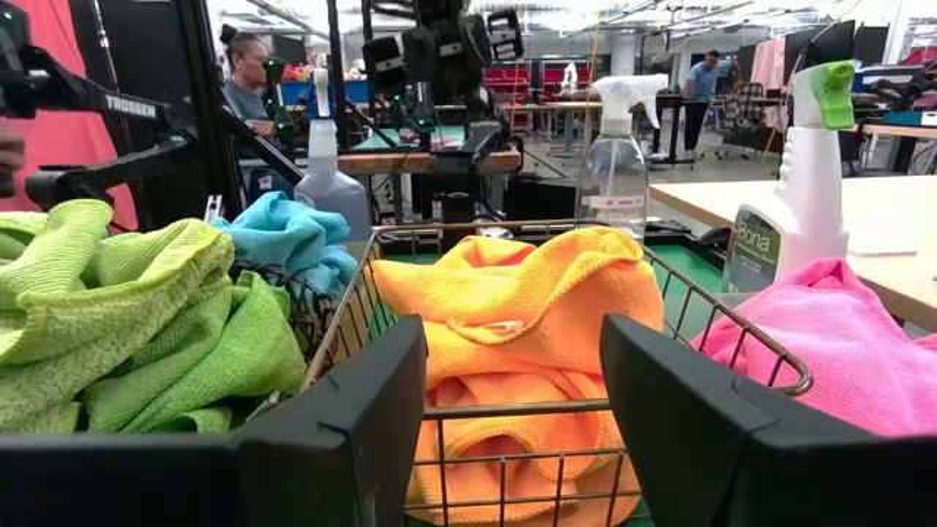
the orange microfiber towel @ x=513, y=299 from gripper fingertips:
0.199 m
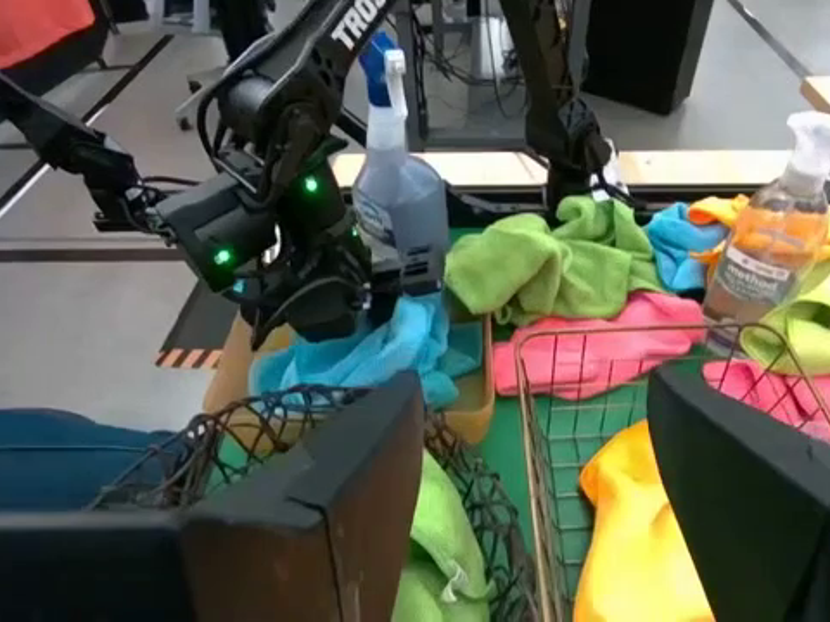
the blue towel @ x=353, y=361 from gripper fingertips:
0.399 m
